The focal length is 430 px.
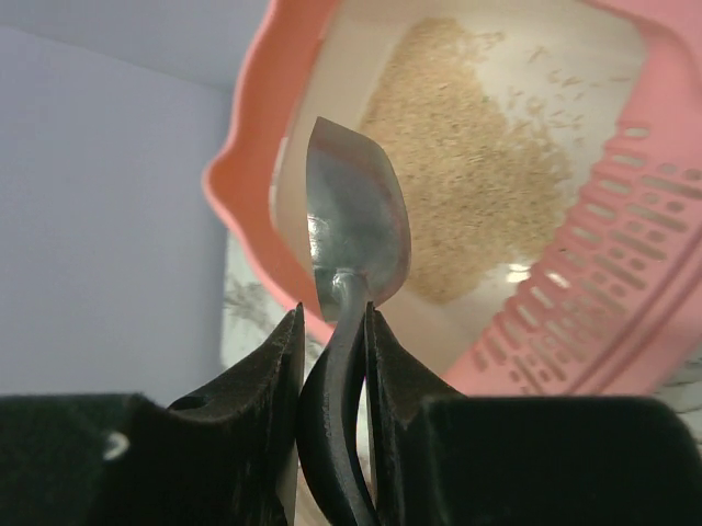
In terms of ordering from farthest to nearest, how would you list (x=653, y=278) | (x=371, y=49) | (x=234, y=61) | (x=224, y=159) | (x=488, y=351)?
(x=234, y=61)
(x=371, y=49)
(x=224, y=159)
(x=488, y=351)
(x=653, y=278)

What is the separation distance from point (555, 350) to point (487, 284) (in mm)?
140

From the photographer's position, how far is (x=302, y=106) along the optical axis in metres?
0.417

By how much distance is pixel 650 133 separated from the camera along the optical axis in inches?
6.96

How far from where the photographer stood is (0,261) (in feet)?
1.927

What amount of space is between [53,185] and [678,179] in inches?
28.69

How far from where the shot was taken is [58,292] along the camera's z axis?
2.063 feet

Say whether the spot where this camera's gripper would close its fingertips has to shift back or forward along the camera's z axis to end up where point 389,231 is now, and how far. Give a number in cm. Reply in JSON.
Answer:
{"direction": "forward", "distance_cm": 2.2}

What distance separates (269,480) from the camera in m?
0.083

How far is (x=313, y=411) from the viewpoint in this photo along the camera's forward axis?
111 mm

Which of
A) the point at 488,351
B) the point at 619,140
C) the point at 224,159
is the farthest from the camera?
the point at 224,159

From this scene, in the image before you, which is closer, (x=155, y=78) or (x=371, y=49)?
(x=371, y=49)

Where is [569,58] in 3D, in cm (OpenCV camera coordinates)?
(14.9, -14.3, 29.3)

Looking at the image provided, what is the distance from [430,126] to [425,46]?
0.081 m

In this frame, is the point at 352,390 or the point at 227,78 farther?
the point at 227,78

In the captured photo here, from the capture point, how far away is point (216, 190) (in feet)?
1.202

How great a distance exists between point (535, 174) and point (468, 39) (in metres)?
0.141

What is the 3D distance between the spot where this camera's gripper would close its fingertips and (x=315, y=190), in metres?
0.052

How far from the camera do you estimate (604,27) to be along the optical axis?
0.902 feet

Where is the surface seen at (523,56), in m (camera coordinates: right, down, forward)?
(0.128, -0.157, 0.321)

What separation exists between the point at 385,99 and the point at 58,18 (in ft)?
1.527

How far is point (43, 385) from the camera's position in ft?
2.039

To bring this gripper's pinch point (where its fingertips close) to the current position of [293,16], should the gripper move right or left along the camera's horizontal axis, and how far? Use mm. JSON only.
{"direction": "left", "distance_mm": 43}

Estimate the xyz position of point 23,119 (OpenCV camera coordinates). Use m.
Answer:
(-0.463, -0.204, 0.596)

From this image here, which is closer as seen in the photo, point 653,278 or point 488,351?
point 653,278

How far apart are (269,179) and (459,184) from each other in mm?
183

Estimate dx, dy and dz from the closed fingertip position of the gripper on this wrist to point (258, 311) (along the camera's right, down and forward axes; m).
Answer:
(-0.137, 0.050, 0.498)
